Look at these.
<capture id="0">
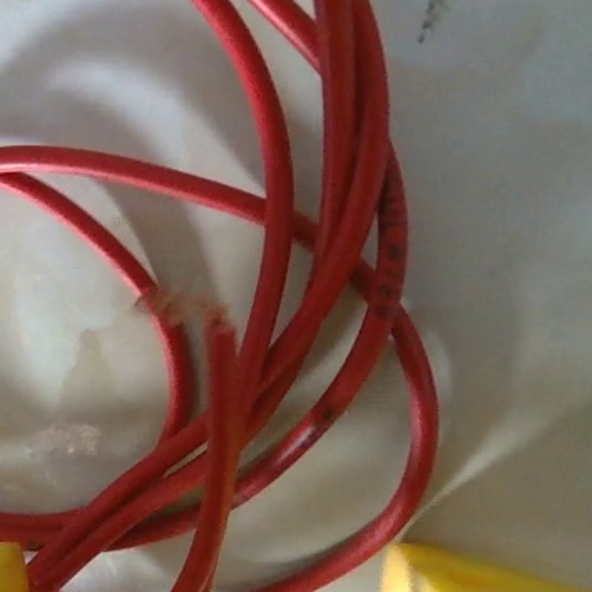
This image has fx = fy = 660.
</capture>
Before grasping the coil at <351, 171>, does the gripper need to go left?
no
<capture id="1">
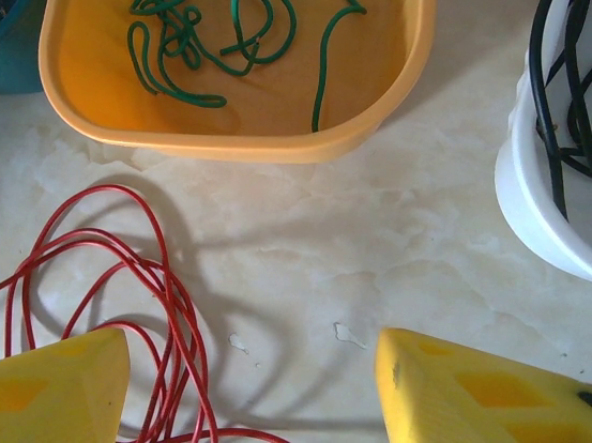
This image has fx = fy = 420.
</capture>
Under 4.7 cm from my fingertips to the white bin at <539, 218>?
no
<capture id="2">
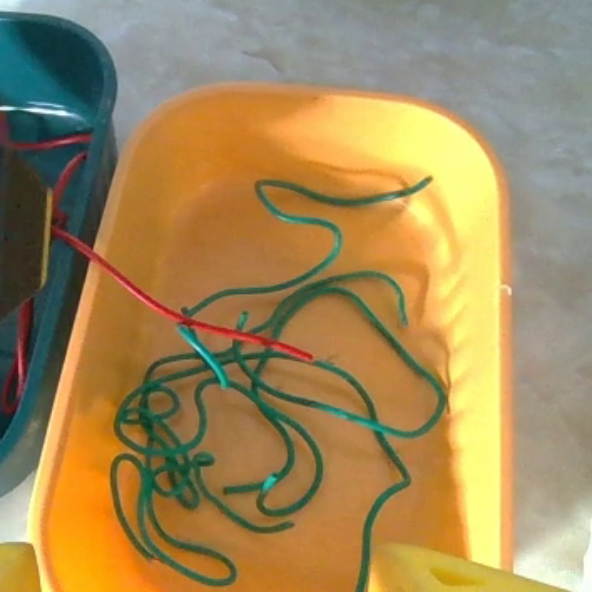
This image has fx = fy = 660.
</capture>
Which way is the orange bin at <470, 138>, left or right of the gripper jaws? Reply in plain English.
Right for the orange bin at <470, 138>.
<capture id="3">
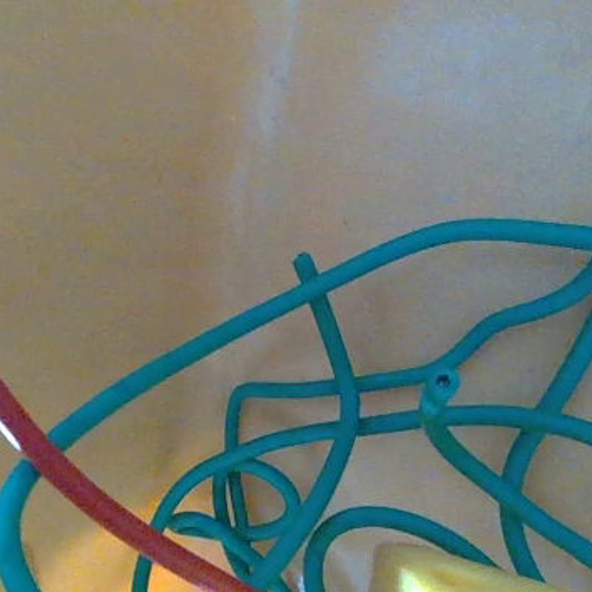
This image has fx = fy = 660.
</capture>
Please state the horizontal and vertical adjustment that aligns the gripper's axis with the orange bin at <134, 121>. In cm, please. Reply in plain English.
Needs 1.1 cm to the left and 5.7 cm up to point at the orange bin at <134, 121>.
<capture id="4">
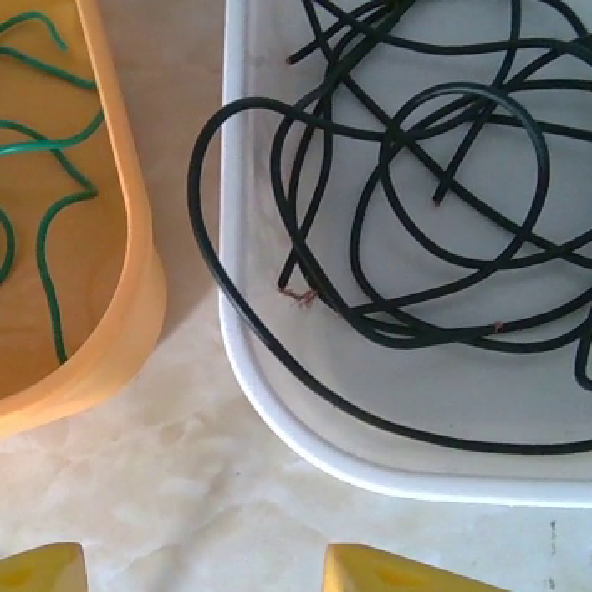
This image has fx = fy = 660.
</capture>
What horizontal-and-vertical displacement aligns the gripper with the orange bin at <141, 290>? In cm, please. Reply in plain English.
1.6 cm to the left and 0.5 cm up in the tool frame.
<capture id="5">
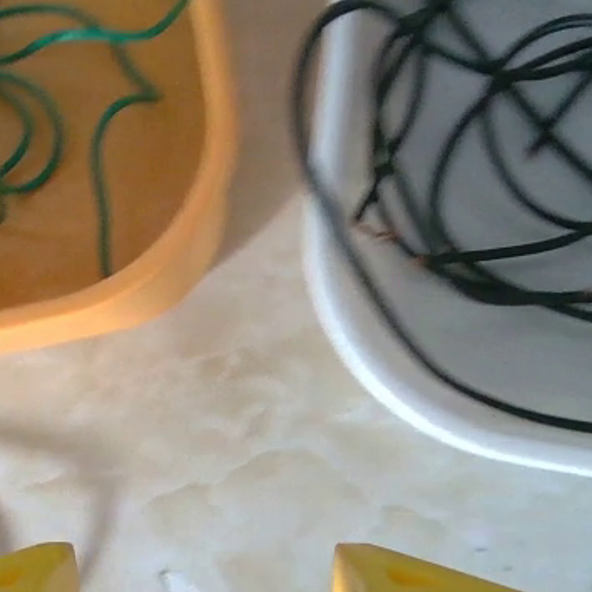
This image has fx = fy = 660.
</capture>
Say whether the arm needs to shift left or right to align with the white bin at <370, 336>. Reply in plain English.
Hmm, right.
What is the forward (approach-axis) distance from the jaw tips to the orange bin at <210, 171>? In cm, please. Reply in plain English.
Looks like 8.7 cm.
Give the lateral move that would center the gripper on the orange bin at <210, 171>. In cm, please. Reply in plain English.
Close to 0.2 cm to the right.
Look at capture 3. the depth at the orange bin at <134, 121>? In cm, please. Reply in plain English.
It's roughly 9.9 cm from the lens.
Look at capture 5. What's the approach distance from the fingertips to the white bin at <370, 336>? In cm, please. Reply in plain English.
Estimated 5.8 cm.
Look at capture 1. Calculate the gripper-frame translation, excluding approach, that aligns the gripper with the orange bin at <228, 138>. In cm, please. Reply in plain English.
0.8 cm to the left and 2.2 cm up, roughly.
